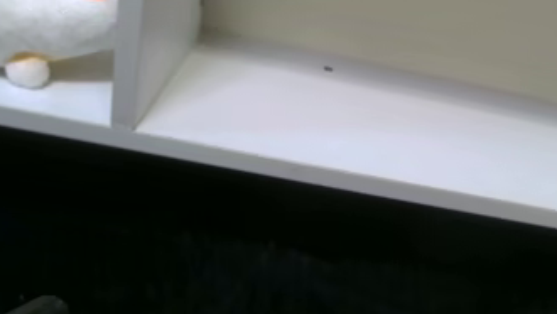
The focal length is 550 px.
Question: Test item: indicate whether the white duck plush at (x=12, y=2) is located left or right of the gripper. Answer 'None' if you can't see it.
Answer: Left

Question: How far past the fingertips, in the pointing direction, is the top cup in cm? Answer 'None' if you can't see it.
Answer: None

